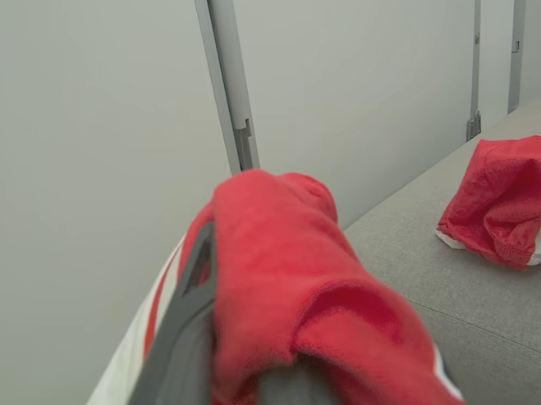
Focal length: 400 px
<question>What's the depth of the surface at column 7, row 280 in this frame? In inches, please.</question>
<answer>20 inches</answer>
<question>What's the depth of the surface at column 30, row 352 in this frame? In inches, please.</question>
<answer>22 inches</answer>
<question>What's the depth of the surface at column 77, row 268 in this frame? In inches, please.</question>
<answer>23 inches</answer>
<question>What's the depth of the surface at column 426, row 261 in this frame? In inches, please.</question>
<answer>21 inches</answer>
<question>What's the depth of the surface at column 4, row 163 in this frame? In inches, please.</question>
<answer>19 inches</answer>
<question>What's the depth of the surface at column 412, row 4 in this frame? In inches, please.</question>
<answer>43 inches</answer>
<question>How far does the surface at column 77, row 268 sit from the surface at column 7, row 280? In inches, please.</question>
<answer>4 inches</answer>
